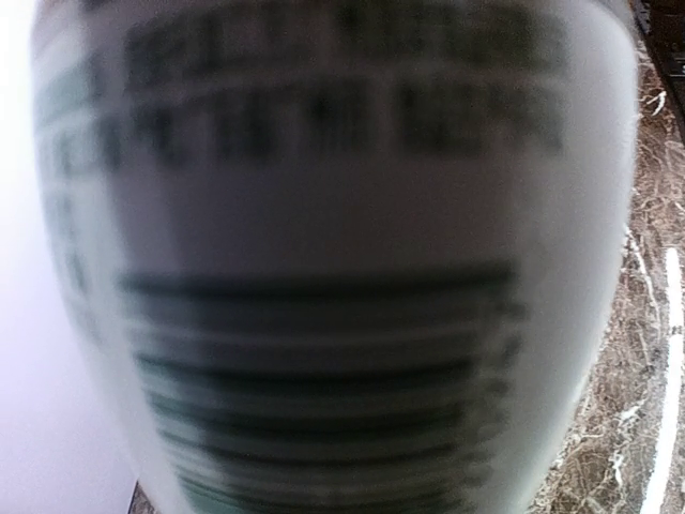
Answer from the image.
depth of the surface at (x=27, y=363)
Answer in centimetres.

39.3

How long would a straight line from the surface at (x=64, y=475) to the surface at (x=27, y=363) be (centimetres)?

20.2

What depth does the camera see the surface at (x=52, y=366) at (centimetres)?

42.6

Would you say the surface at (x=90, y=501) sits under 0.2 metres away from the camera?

no

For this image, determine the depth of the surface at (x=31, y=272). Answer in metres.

0.406

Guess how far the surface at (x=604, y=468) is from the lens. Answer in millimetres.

213

